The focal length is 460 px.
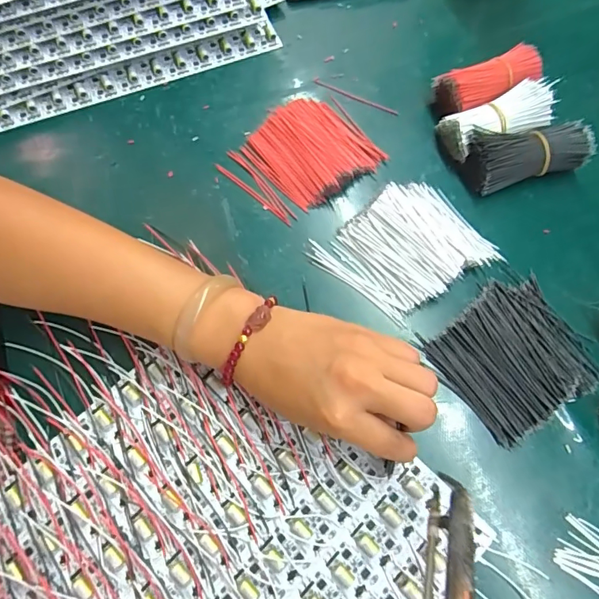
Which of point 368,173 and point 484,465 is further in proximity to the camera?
point 368,173

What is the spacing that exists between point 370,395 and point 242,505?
116 mm

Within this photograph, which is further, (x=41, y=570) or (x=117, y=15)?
(x=117, y=15)

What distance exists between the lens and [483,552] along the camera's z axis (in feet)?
0.936

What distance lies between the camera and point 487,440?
1.020ft

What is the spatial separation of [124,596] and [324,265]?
0.251m

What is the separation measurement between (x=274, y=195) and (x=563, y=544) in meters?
0.316

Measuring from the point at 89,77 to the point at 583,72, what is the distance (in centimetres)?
44.6

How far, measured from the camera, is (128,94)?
414mm

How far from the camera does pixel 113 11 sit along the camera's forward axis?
1.294 feet

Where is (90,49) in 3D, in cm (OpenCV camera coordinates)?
(-18.1, -21.6, 39.8)

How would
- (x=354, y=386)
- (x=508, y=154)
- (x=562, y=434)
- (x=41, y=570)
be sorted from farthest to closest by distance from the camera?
(x=508, y=154)
(x=562, y=434)
(x=41, y=570)
(x=354, y=386)

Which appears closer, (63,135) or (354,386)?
(354,386)

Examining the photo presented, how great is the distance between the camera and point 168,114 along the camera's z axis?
0.406 m

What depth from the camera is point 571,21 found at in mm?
436

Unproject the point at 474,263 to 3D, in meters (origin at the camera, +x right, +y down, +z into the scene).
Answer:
(0.131, -0.027, 0.344)

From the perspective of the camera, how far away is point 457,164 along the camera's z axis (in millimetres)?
388

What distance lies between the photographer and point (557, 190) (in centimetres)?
37.4

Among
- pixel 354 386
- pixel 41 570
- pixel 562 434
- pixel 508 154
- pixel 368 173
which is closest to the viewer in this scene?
pixel 354 386

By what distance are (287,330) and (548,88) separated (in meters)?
0.289

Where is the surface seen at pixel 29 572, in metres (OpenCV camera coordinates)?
(-0.163, 0.164, 0.278)

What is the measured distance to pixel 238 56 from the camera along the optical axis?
1.415 feet

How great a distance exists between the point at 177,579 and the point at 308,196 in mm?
281
